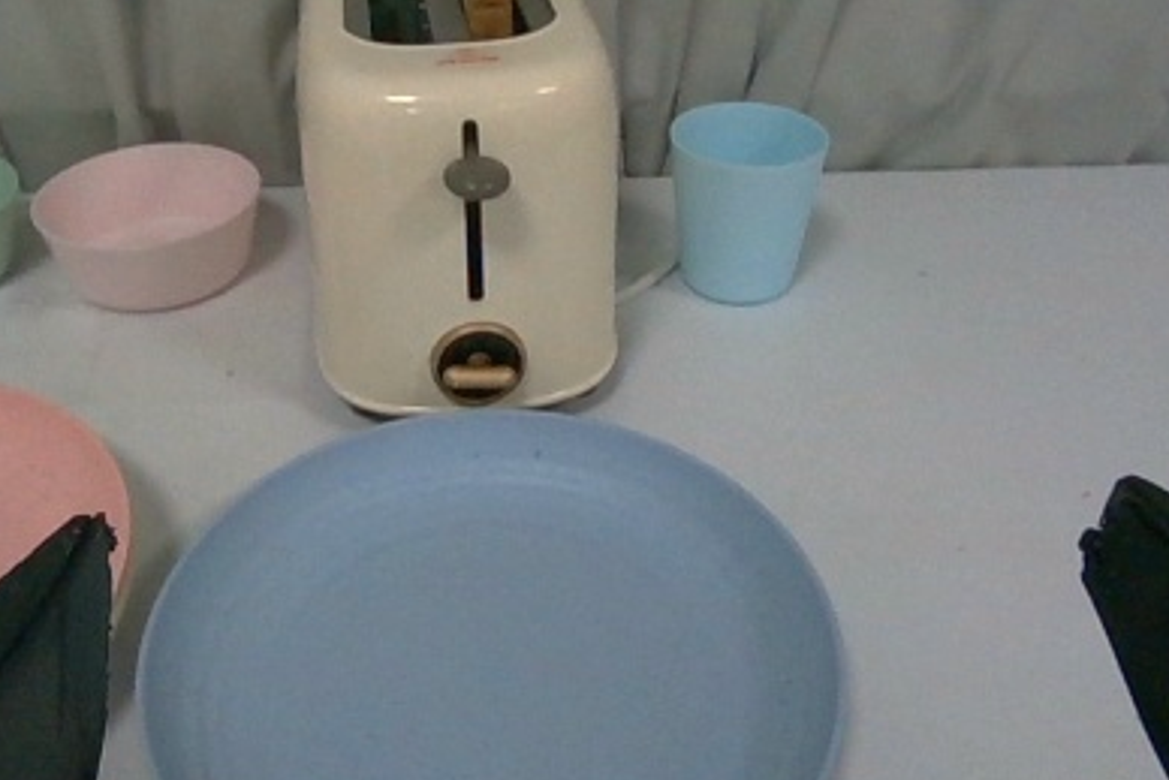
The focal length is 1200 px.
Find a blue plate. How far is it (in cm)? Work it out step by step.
Pixel: (492, 679)
Opposite edges: (137, 686), (842, 686)
Size in pixels = 842 - 137 = 705 px
Physical size ≈ 22.3 cm
Depth = focal length · physical size / size in pixels = 1200 · 22.3 / 705 = 38.0 cm
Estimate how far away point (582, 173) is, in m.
0.478
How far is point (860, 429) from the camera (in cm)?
51.9
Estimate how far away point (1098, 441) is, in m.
0.508
